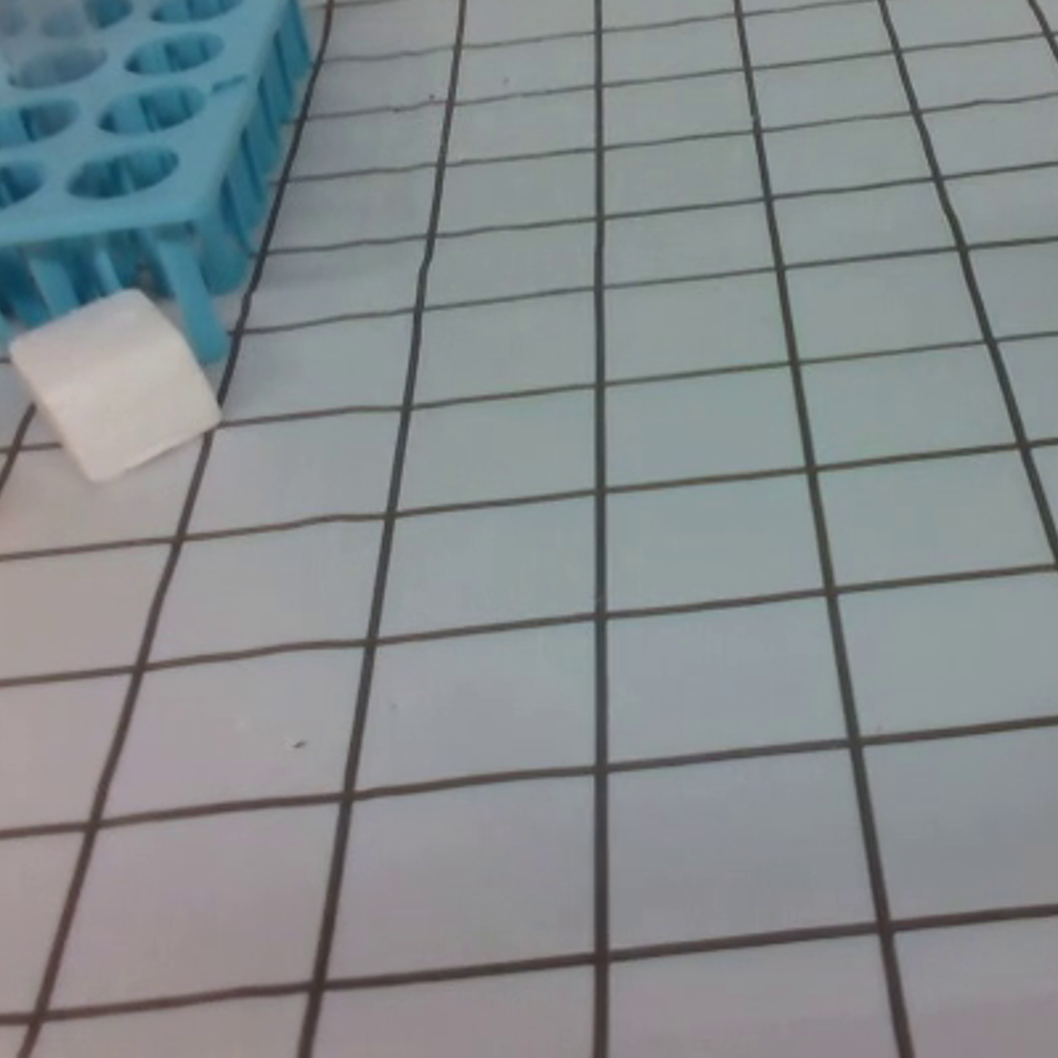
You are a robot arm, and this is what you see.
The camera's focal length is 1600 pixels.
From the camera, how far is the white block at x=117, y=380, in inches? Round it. In camera coordinates, the white block at x=117, y=380 has a depth of 15 inches.
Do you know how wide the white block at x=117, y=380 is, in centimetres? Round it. The white block at x=117, y=380 is roughly 3 centimetres across.
